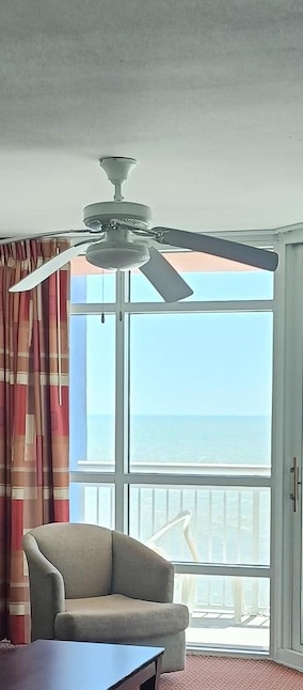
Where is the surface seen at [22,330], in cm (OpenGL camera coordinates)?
(-76, 8, -618)

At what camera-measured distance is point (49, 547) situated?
5444 millimetres

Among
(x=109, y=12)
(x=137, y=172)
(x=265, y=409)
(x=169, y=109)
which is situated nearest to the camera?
(x=109, y=12)

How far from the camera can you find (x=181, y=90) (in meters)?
3.42

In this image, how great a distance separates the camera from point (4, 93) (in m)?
3.47

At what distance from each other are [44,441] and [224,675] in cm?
175

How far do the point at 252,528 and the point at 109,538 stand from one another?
37.5 inches

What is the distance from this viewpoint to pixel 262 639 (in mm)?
6005

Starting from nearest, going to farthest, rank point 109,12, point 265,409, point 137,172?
point 109,12, point 137,172, point 265,409

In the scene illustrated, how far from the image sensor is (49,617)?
495 cm

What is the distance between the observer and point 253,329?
19.9 feet

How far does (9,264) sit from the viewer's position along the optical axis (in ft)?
20.5

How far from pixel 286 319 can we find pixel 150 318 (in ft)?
2.94

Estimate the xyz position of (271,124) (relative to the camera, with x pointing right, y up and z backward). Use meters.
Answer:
(0.42, 0.77, -3.80)

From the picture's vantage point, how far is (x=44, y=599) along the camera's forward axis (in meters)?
4.96

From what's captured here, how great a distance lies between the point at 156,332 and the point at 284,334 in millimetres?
848

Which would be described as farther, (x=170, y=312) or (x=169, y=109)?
(x=170, y=312)

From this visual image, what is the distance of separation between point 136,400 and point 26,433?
700 millimetres

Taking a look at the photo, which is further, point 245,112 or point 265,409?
point 265,409

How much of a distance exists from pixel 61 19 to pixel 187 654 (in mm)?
4126

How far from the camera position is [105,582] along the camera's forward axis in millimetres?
5534

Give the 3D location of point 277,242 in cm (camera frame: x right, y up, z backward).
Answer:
(71, 56, -593)
